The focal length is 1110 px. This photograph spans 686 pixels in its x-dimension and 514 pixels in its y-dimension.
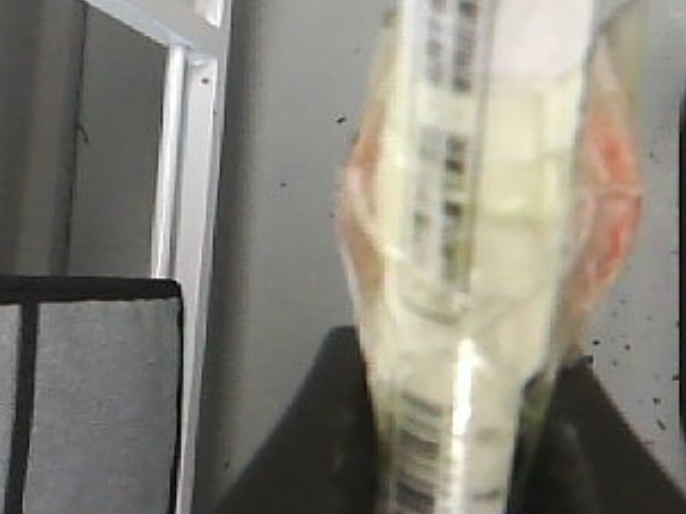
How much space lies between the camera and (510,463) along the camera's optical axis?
10.2 centimetres

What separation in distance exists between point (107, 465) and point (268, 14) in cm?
63.8

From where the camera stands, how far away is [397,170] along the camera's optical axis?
8.7 cm

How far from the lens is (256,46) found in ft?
3.621

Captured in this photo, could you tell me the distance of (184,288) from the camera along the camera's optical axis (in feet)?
2.183

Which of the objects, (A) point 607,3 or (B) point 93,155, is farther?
(B) point 93,155

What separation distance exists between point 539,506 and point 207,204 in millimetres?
604

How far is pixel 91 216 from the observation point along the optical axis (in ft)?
3.730

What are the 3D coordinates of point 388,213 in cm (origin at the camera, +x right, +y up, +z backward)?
(0.4, 0.3, -9.0)

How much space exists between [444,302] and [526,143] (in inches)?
0.62

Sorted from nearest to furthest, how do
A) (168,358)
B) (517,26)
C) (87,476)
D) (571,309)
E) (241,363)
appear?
(517,26) < (571,309) < (87,476) < (168,358) < (241,363)

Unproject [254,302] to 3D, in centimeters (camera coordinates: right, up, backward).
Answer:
(-8.3, -4.1, -108.9)

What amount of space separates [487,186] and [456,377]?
0.018 metres

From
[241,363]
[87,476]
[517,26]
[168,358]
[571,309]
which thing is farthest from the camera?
[241,363]

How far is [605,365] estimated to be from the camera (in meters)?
1.015

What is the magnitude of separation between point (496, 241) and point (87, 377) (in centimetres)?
46.8

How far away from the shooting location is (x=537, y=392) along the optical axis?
98mm

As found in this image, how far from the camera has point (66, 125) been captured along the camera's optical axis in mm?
1128

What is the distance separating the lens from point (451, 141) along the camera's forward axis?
8.2cm

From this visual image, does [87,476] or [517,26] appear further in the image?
[87,476]

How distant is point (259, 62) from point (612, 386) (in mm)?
457

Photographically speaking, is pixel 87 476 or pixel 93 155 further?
pixel 93 155

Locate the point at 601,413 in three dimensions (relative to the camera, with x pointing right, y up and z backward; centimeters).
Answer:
(2.2, -1.3, -9.7)
